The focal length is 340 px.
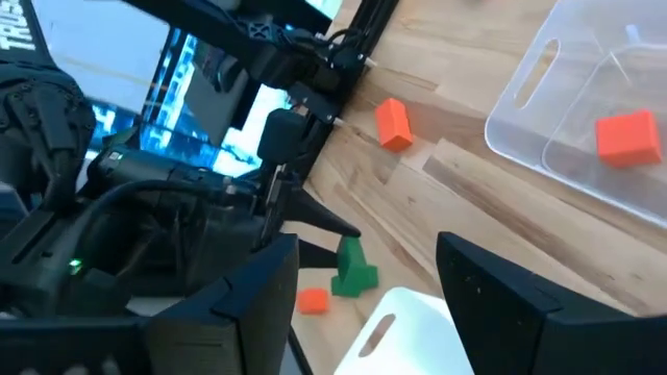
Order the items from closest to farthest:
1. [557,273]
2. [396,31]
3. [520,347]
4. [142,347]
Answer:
[142,347]
[520,347]
[557,273]
[396,31]

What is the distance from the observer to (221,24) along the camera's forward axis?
1.421 feet

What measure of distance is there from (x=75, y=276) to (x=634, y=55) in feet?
1.369

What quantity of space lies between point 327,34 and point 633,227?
1.959 ft

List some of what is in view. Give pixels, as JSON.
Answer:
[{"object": "green block", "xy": [352, 267]}]

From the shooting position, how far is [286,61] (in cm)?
48.6

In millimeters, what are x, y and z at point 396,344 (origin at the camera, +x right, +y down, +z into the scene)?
(57, 156, 337)

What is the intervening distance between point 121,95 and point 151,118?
29.2cm

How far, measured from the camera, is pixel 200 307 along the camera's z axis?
6.1cm

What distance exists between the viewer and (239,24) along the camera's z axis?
45.8cm

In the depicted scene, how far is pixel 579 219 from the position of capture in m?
0.270

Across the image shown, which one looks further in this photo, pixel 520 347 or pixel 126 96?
pixel 126 96

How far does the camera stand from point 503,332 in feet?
0.231

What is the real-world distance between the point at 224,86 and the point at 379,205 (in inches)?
24.68

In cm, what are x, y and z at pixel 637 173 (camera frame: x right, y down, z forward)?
(22.2, -1.1, 25.0)

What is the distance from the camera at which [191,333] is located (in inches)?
1.73

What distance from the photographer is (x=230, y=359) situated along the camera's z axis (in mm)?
56

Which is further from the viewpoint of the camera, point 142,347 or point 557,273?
point 557,273
